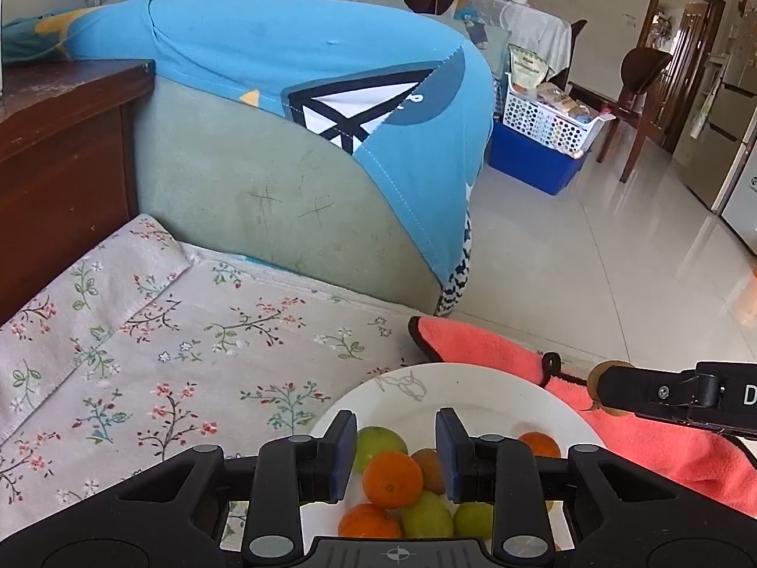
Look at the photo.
Jaw opening for the orange at [394, 479] (millimeters)? No need to be exact. Number only.
Answer: 30
Of the orange at [394, 479] and the white plate at [491, 400], which lies nearer to the camera?
Answer: orange
Where along the depth axis is the blue cover at [391, 85], counting from the camera (millimeters)? No need to be exact. Number only.
Answer: 278
